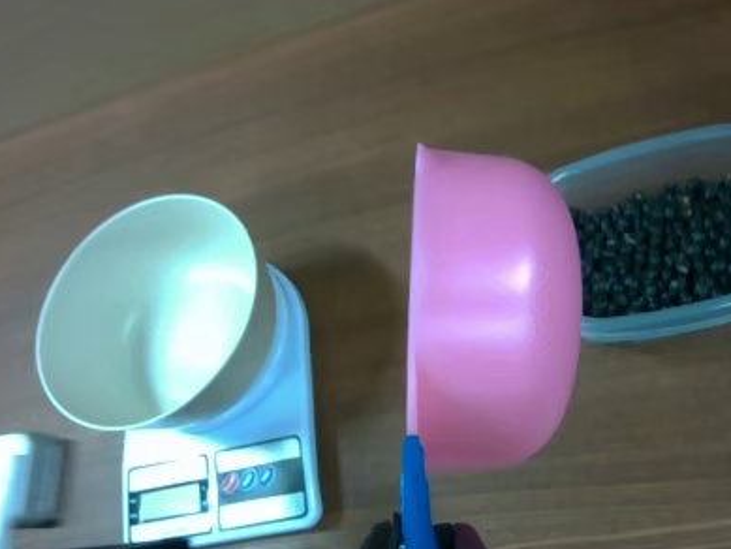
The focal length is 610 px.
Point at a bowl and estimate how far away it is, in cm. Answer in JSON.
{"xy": [156, 322], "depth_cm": 46.7}
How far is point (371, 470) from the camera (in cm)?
42.1
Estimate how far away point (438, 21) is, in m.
0.559
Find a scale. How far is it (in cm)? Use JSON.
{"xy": [218, 474], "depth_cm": 42.8}
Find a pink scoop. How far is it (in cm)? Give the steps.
Pixel: (495, 275)
Edge pixels: (409, 306), (582, 313)
Size in pixels = sqrt((582 - 409)^2 + (313 - 306)^2) = 173 px
Real size: about 3.4 cm
Distance from the camera = focal length * real size / size in pixels = 610 * 3.4 / 173 = 12.0 cm
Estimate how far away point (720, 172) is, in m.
0.380
